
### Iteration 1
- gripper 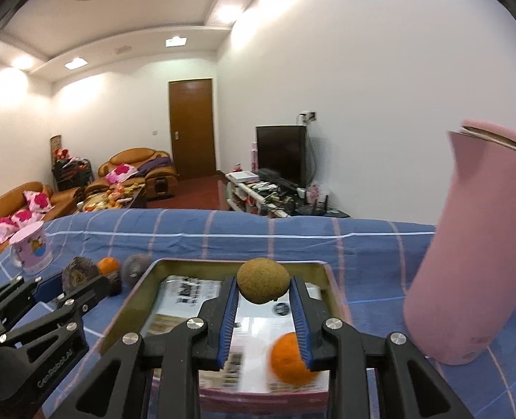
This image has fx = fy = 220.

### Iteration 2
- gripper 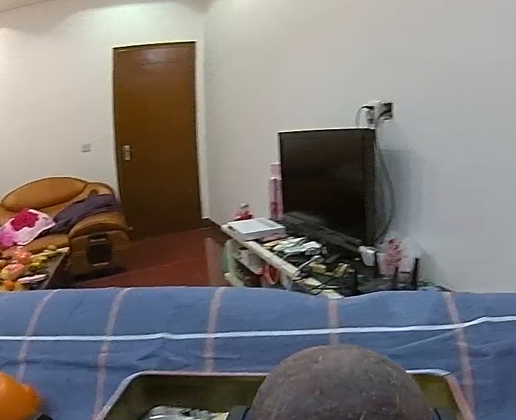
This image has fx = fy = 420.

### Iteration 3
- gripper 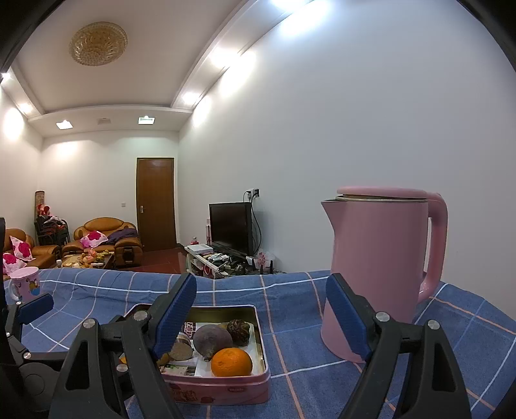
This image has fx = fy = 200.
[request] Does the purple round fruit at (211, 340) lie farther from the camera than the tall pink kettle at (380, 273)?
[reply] Yes
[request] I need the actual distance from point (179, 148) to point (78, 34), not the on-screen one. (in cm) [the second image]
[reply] 175.8
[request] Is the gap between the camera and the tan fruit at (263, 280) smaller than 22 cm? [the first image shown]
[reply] Yes
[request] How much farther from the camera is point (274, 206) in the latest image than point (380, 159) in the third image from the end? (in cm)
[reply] 54.1
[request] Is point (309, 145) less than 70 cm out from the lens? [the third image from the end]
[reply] No
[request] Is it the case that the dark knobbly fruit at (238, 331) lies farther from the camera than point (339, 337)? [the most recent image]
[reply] Yes
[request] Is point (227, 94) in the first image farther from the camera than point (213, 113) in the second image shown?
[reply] No
